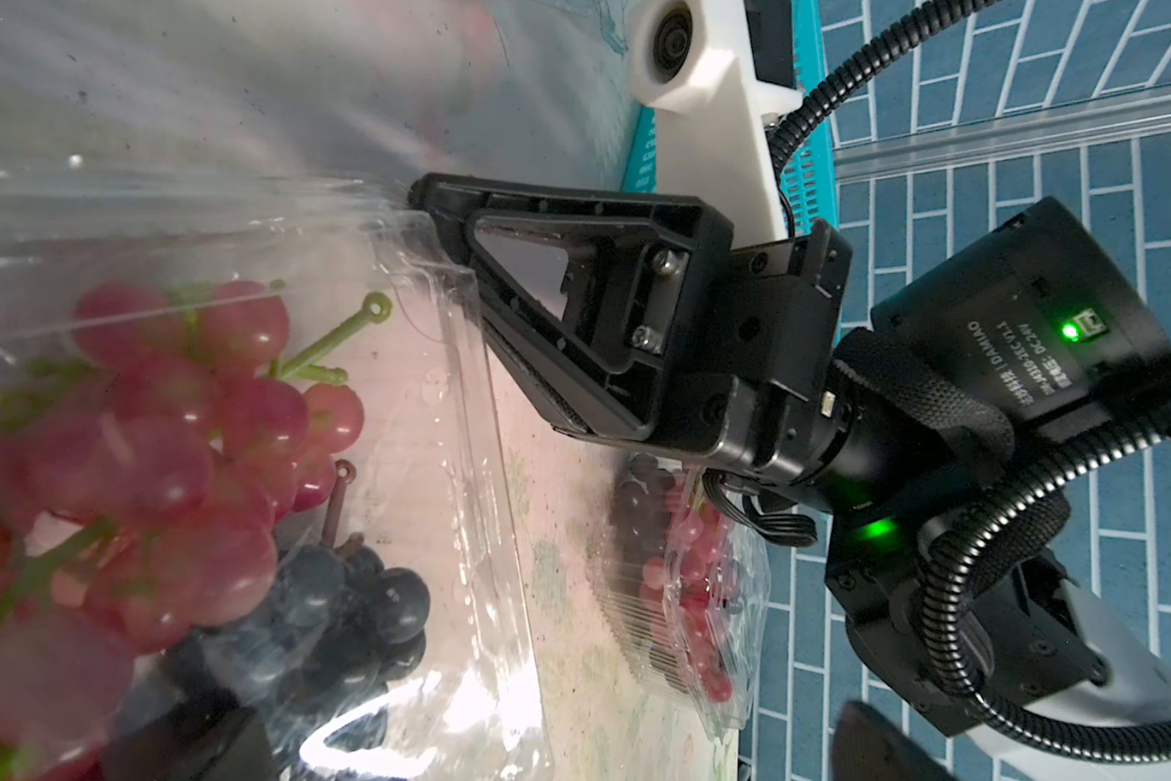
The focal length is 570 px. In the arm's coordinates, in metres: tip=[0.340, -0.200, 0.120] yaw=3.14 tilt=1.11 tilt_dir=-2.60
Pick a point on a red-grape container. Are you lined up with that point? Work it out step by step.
Red-grape container: pixel (685, 565)
Where the gripper would land, going straight down: (191, 595)
Offset right in the image ≈ 0.232 m
Offset up in the image ≈ -0.043 m (measured in the arm's xy plane; from this camera angle, the point appears above the landing spot)
Image right, in the arm's axes = (cos(yaw), sin(yaw)) = (cos(3.14), sin(3.14)) = (-1.000, 0.002)
Image up, in the arm's axes = (-sin(yaw), cos(yaw)) = (-0.002, -1.000)
Move = offset right × image right + offset up × image up = 0.232 × (-1.000, 0.002) + (-0.043) × (-0.002, -1.000) = (-0.232, 0.043) m
New position = tip + move = (0.340, -0.200) + (-0.232, 0.043) = (0.108, -0.157) m
Length of the move = √((-0.232)² + 0.043²) = 0.236 m
Lined up (within 0.02 m)? 0.236 ≥ 0.02, so no
